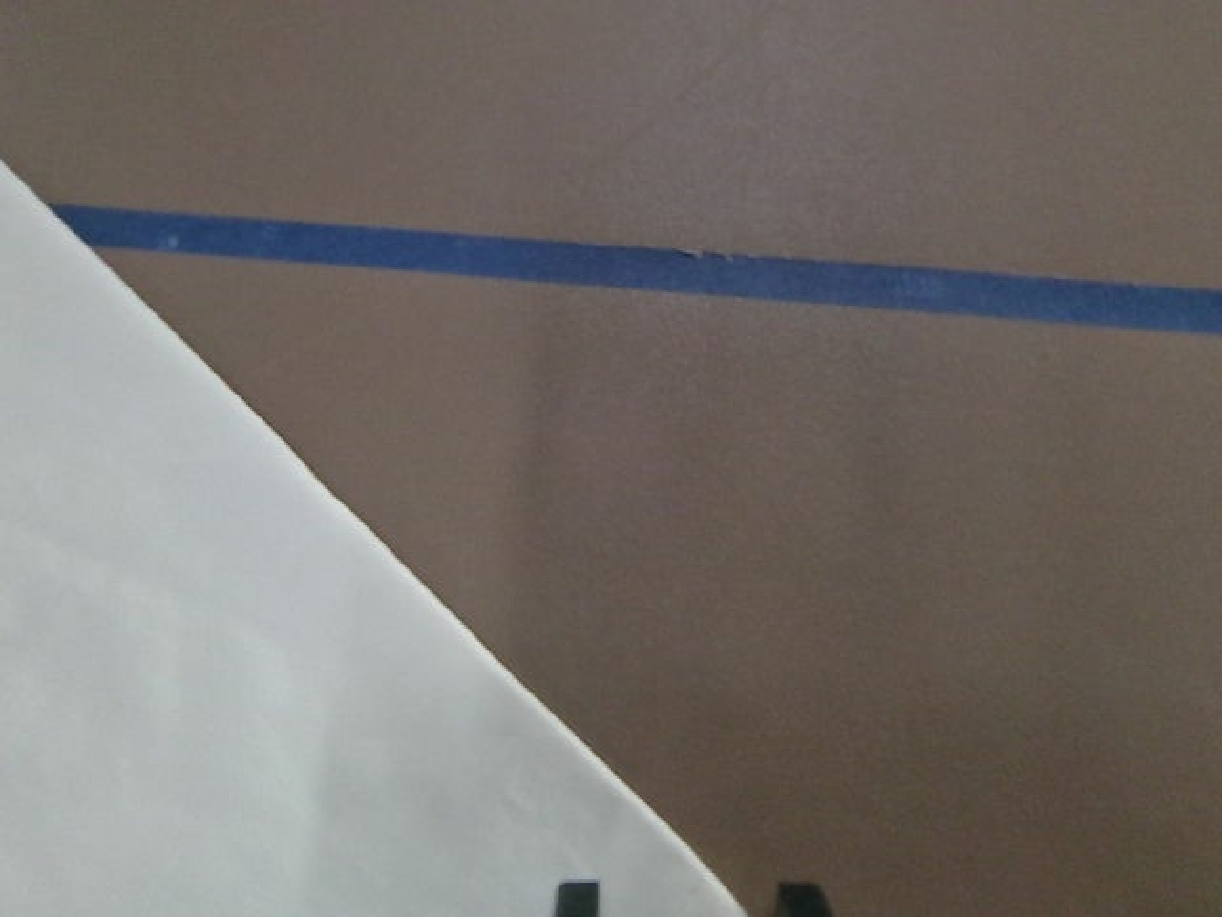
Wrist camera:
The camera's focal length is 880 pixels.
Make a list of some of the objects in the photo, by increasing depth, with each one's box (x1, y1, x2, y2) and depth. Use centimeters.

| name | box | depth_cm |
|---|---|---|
| white cloth | [0, 164, 743, 917] | 17.1 |
| blue tape | [53, 204, 1222, 334] | 19.2 |

